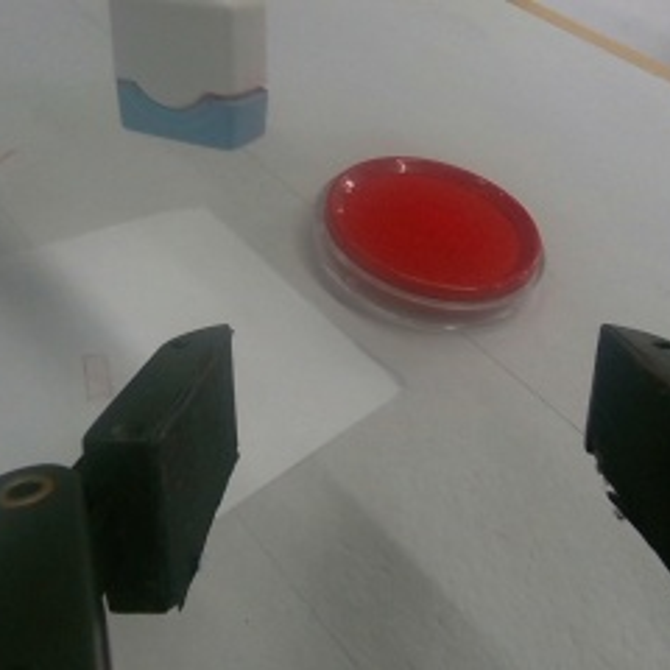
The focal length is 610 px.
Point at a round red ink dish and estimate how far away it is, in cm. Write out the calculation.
Pixel: (431, 247)
Edge pixels: (325, 217), (539, 270)
Apparent size = sqrt((539 - 325)^2 + (270 - 217)^2) = 220 px
Actual size: about 7.1 cm
Depth = focal length * actual size / apparent size = 610 * 7.1 / 220 = 19.7 cm
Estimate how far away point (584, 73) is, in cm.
36.7
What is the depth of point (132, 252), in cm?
18.8
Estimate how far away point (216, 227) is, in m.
0.204
